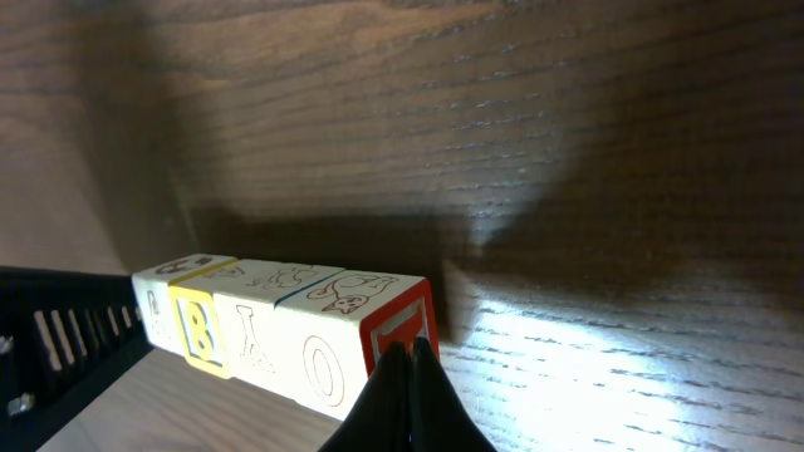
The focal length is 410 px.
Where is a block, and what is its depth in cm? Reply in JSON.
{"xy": [361, 312], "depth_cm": 9.3}
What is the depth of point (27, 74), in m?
0.234
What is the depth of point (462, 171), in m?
0.105
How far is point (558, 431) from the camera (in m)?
0.107
